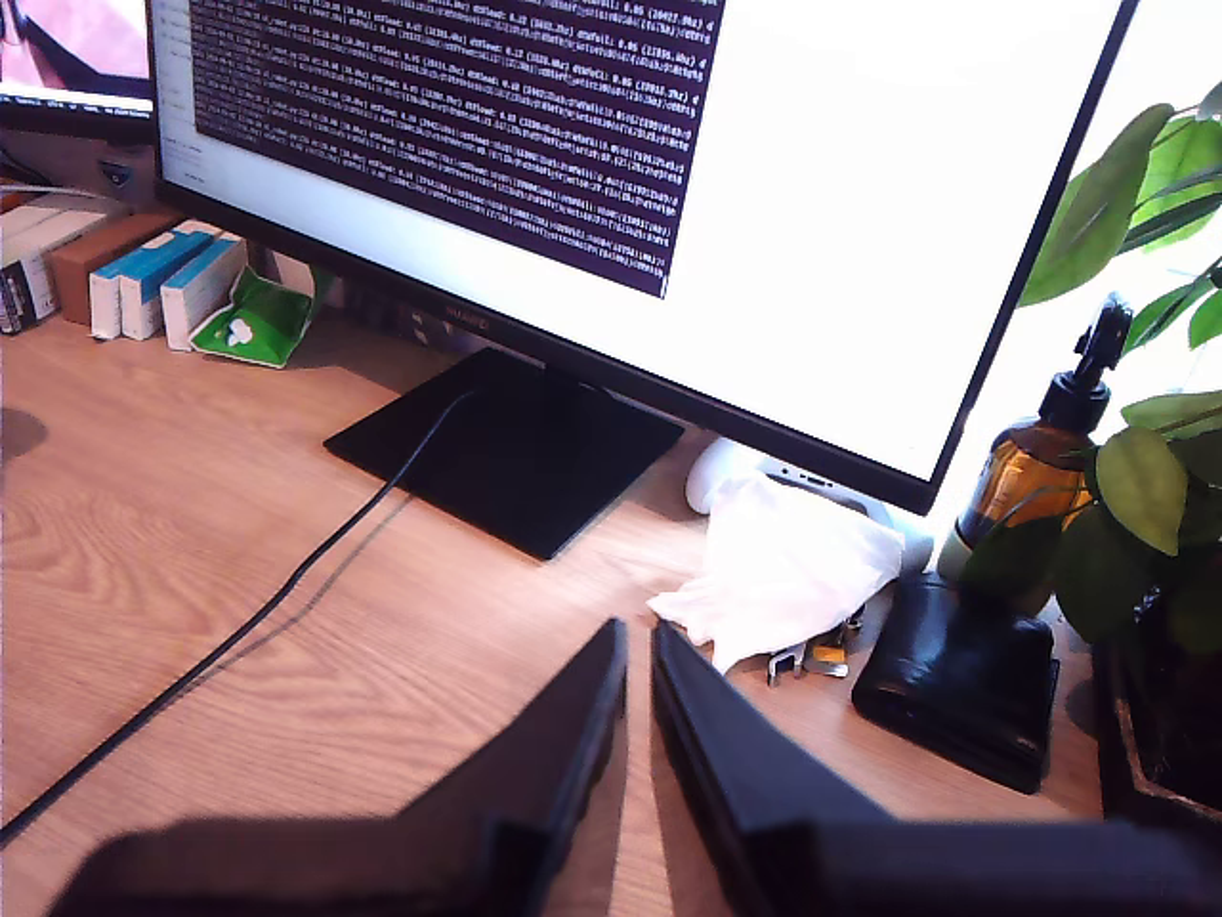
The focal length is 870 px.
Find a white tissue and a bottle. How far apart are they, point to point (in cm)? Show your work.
White tissue: at (795, 562), depth ~ 48.2 cm
Bottle: at (1037, 463), depth ~ 47.7 cm
Gap across the image ~ 14.2 cm
Depth gap = 48.2 - 47.7 = 0.5 cm
Straight-line distance = sqrt(gap across the image**2 + depth gap**2) = sqrt(14.2**2 + 0.5**2) = 14.2 cm
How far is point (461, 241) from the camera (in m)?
0.50
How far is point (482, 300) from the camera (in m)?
0.51
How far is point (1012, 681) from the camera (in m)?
0.46
